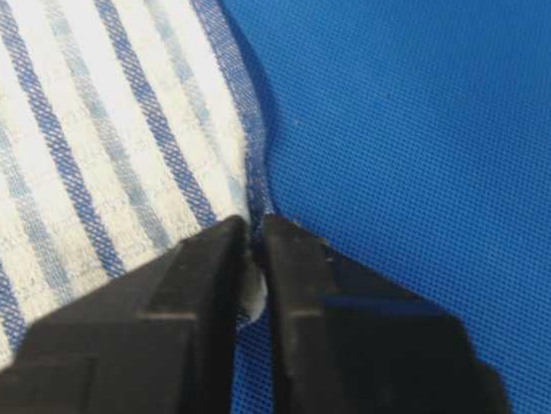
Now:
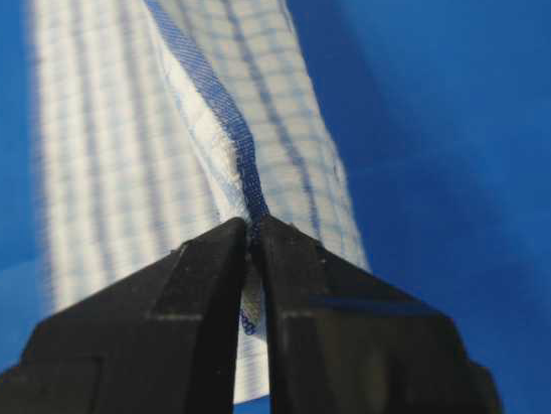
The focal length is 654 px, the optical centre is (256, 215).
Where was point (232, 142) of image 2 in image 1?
moved
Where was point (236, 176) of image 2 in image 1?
moved
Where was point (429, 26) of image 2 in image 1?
out of view
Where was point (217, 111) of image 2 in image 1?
moved
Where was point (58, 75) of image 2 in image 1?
out of view
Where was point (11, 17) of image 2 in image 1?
out of view
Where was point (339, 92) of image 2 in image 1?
out of view
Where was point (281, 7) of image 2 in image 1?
out of view
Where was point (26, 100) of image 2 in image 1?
out of view
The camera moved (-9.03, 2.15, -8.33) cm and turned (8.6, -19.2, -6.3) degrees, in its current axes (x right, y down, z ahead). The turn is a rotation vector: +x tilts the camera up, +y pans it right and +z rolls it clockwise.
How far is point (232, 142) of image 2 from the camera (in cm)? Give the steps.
Match in image 1: it moved, so can't triangulate
Depth ~ 17.0 cm
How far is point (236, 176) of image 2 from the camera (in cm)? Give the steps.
Match in image 1: it moved, so can't triangulate
Depth ~ 16.8 cm
